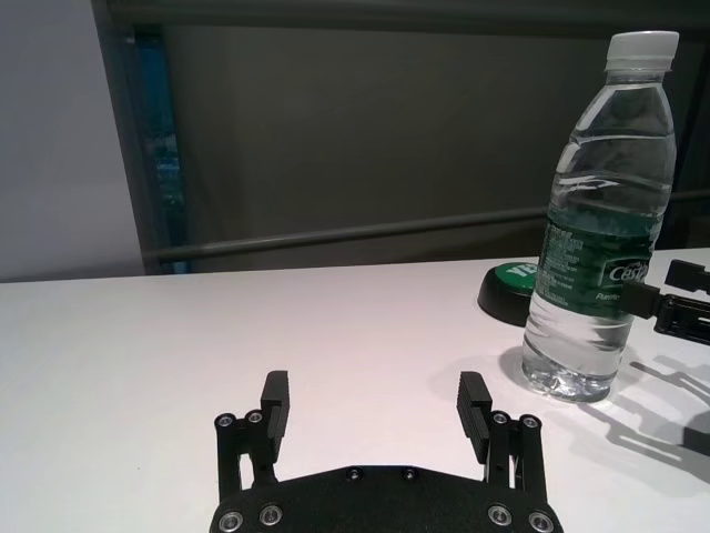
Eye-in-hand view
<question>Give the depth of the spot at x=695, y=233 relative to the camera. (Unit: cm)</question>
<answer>124.6</answer>
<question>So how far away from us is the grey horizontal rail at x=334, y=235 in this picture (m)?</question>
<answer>0.763</answer>
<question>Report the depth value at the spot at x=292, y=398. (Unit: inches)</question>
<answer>12.1</answer>
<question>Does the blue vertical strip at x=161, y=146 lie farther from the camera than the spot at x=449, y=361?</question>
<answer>Yes</answer>
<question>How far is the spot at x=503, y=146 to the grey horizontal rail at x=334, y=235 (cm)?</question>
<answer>50.4</answer>
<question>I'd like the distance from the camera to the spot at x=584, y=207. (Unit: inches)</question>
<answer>10.1</answer>
